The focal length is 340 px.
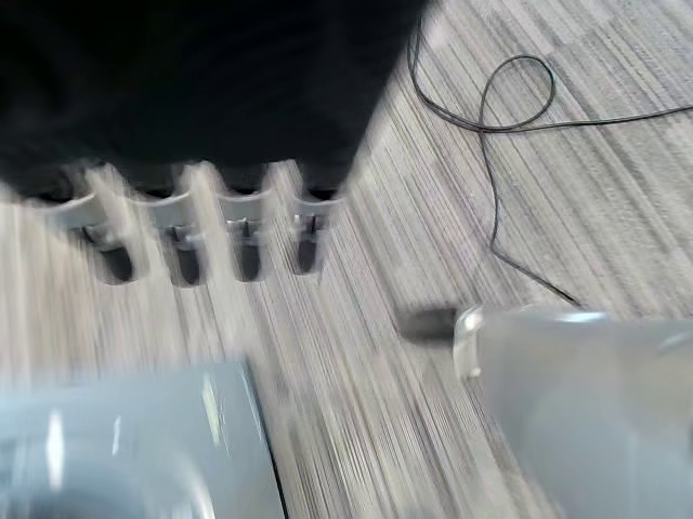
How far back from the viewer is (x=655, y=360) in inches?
6.39

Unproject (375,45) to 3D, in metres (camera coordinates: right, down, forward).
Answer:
(0.006, -0.029, 0.043)

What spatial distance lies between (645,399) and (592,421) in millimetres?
26

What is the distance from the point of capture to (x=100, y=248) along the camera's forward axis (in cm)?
15.2

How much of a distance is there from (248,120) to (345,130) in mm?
16

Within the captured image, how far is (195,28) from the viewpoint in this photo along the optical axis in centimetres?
3.8

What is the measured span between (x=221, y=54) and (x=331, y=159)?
1.09 inches

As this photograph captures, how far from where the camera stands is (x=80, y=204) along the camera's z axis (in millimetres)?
96

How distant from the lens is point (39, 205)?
9.4cm

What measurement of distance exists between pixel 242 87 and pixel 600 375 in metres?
0.213

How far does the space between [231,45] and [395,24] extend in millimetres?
20

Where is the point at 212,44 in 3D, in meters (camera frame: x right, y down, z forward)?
(-0.014, -0.027, 0.040)

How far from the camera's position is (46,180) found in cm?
6.8

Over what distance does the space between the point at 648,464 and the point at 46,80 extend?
0.230 metres

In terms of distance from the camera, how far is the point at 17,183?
0.217 feet

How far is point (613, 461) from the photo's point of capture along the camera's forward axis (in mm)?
160

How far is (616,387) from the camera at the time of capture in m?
0.167

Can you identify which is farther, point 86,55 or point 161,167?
point 161,167

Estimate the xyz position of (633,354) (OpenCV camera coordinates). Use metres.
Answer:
(0.153, 0.040, 0.172)
